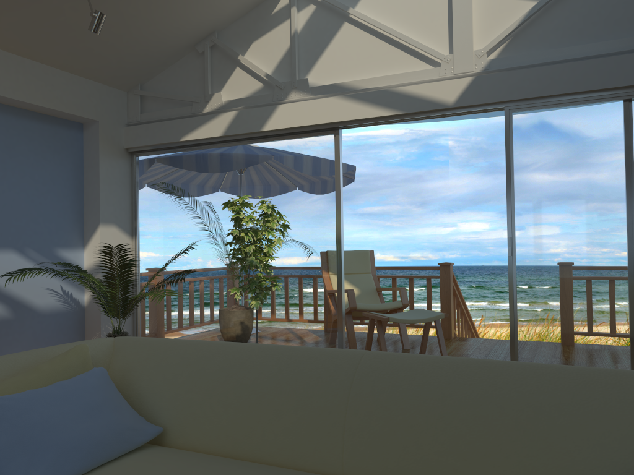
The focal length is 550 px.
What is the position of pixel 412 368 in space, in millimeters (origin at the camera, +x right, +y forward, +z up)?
(295, 1696, -406)

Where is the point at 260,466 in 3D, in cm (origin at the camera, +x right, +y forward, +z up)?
(-17, 168, -70)

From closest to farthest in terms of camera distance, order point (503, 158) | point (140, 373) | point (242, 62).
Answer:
point (140, 373) < point (242, 62) < point (503, 158)

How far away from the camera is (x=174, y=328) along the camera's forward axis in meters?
5.13

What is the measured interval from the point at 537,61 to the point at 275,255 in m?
2.48

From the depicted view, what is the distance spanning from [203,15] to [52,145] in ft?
5.65

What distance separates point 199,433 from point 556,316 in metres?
2.72

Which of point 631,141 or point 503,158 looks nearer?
point 631,141

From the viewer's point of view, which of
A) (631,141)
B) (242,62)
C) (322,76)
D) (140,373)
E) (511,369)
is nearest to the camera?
(511,369)

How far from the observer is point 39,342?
462cm

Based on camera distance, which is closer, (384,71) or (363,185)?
(384,71)

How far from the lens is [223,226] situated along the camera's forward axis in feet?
16.1

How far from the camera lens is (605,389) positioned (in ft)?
4.78

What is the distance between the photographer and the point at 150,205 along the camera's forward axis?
208 inches

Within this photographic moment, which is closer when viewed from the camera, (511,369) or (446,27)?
(511,369)

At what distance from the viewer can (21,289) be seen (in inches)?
177

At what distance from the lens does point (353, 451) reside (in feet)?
5.33

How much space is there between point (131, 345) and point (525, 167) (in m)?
2.85

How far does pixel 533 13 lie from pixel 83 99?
3.72 m

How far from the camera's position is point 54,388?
1.74m

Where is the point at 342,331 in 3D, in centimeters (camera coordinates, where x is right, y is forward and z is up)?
(21, 438, -75)

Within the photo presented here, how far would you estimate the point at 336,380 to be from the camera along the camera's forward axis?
1.74 m

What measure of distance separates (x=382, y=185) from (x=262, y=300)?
23.3 feet
